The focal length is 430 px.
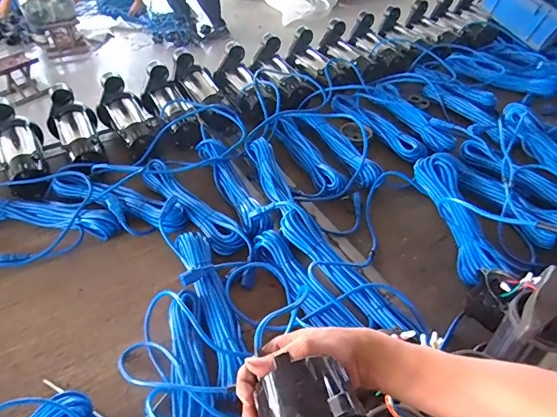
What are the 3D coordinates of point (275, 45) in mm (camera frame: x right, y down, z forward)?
(-8, -523, 1388)

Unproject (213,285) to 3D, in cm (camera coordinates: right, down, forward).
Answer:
(-11.8, 14.1, 79.2)

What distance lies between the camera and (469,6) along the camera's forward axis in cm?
176.1

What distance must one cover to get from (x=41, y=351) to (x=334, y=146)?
80.3 centimetres

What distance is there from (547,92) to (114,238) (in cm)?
140.3

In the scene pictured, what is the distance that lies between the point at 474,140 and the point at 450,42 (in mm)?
592

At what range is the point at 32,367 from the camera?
0.731m

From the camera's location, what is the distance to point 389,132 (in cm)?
120.5

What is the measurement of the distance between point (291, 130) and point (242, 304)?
56.0 centimetres

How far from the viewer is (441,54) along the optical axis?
152.5 centimetres

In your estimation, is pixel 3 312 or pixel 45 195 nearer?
pixel 3 312

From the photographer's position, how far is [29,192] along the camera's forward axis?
40.12 inches

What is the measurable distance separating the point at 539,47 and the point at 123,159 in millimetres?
1526

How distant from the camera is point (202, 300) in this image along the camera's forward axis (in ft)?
2.507

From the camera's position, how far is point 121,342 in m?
0.755

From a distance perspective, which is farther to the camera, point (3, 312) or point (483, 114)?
point (483, 114)

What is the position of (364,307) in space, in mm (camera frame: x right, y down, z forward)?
(150, 173, 755)

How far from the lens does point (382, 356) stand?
0.432 meters

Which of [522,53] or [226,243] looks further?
[522,53]

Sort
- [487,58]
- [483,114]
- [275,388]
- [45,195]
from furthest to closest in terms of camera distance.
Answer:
[487,58], [483,114], [45,195], [275,388]

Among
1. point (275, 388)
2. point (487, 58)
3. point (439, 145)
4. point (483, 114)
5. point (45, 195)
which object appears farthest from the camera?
point (487, 58)

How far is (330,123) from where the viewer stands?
1.209 metres

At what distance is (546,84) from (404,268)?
96.6cm
